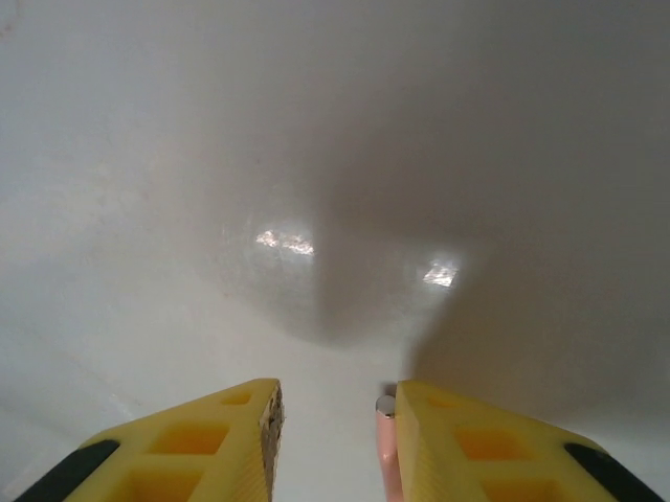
Q: For this photo, is the spot at [157, 430] or the loose earbud at [386, 445] closer to the camera?
A: the spot at [157, 430]
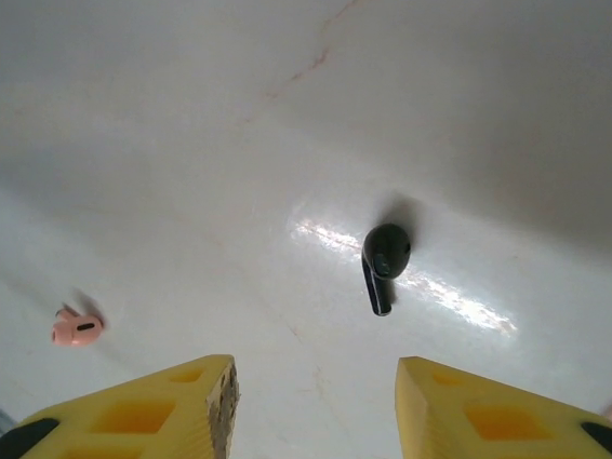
Q: For this photo, is the black earbud at [383, 257] or the pink earbud at [74, 329] closer to the camera?
A: the black earbud
